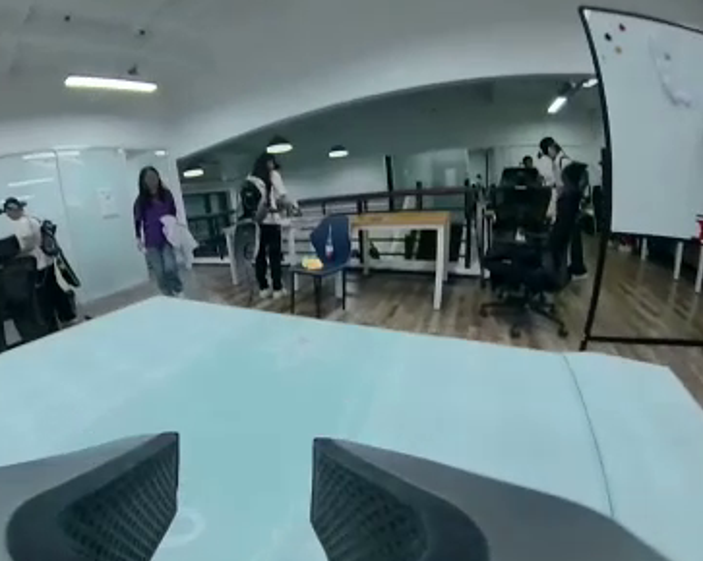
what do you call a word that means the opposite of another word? an antonym
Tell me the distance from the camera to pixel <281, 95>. 3.56 m
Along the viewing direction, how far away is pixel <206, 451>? 0.23 m
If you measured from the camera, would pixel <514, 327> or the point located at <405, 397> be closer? the point located at <405, 397>
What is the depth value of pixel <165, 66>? 3.36 m
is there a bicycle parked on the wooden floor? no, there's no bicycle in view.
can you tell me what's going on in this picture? a dark two-fingered gripper is held over a pale blue-white tabletop in an office-like room, with several people standing around, some chairs, a wooden table and a whiteboard in the background.
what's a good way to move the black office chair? roll it gently by its backrest
